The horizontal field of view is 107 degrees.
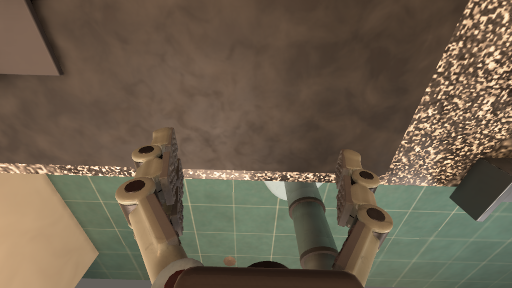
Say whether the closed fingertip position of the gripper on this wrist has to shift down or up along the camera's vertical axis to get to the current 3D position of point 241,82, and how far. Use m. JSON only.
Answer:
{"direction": "up", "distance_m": 0.089}

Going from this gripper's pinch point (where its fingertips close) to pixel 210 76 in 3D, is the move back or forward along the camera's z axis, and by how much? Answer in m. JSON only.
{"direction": "forward", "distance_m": 0.102}

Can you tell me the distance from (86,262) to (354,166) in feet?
8.98

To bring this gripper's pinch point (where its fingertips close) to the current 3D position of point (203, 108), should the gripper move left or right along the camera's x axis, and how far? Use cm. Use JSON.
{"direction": "left", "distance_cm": 7.6}

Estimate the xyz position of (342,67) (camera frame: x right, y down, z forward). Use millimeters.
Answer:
(108, -95, 240)

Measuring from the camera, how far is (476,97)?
0.26m

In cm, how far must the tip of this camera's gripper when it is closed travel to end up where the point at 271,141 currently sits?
15.1

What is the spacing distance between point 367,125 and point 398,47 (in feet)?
0.33

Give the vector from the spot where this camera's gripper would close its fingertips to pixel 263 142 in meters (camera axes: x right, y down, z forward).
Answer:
(0.009, -0.012, 0.150)

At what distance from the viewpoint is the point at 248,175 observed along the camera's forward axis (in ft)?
1.08

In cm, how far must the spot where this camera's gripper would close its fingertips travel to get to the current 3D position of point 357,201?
7.2

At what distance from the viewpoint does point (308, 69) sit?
24.1 centimetres

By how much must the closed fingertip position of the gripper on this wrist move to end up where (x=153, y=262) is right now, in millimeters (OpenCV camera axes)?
(-34, 28, -85)

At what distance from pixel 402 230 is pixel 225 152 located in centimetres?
220.9

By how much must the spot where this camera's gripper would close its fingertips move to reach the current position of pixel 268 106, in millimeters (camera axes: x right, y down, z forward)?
(15, -61, 121)

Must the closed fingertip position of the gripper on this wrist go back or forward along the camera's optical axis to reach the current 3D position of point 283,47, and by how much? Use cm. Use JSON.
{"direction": "forward", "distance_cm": 8.4}

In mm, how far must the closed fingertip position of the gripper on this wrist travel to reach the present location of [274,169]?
182

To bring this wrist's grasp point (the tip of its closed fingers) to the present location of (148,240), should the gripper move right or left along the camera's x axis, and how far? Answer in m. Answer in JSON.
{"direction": "left", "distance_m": 0.039}

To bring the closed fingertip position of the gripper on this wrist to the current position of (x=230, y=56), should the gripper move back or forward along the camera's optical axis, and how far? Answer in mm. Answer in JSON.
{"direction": "forward", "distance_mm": 89}

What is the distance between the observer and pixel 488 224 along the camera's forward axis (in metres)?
1.74
